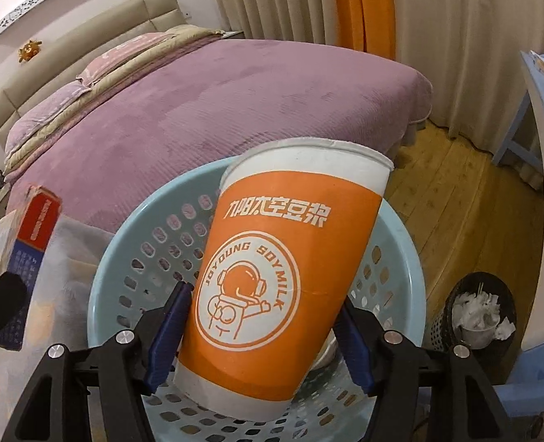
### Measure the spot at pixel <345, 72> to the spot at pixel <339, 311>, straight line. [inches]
~34 inches.

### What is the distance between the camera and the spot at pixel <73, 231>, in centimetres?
~25 centimetres.

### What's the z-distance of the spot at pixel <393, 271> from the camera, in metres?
~0.17 metres.

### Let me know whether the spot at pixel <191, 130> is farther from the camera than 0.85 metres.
Nope.

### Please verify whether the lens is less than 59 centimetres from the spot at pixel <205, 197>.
Yep.

